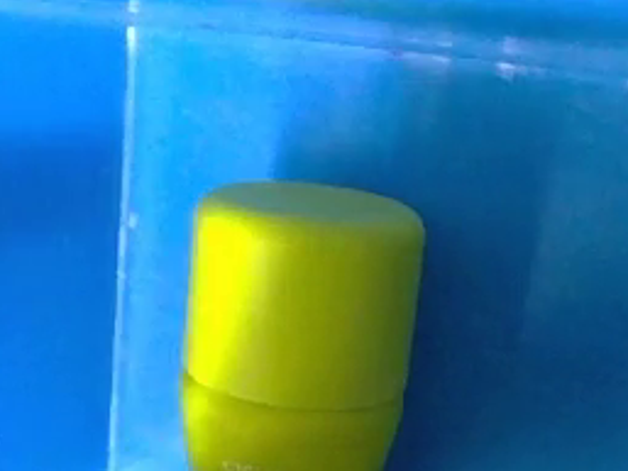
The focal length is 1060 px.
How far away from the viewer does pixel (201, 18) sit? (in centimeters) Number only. 15.2
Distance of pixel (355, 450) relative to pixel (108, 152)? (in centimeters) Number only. 6.2
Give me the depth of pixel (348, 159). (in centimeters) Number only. 14.9
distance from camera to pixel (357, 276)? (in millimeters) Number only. 120
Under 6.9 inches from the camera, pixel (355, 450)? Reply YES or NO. YES
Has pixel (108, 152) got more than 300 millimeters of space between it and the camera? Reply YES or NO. NO
